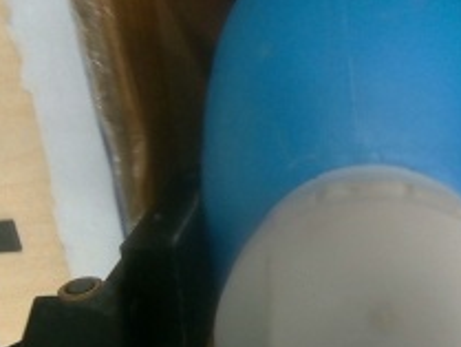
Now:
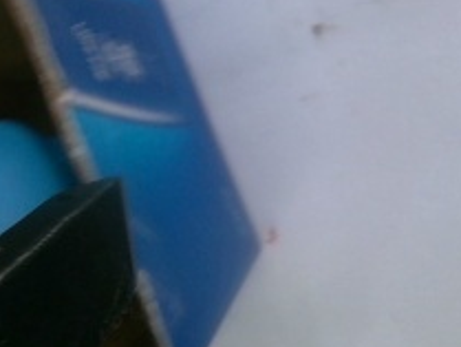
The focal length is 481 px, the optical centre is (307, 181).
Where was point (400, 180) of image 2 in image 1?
out of view
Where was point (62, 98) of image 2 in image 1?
out of view
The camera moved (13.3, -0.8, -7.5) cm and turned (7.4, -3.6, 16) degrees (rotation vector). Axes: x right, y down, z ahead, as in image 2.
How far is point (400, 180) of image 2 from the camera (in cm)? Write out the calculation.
Same point in image 1: out of view, so can't triangulate
Depth ≈ 31.1 cm
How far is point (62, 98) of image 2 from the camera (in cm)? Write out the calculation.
Same point in image 1: out of view, so can't triangulate
Depth ≈ 14.7 cm
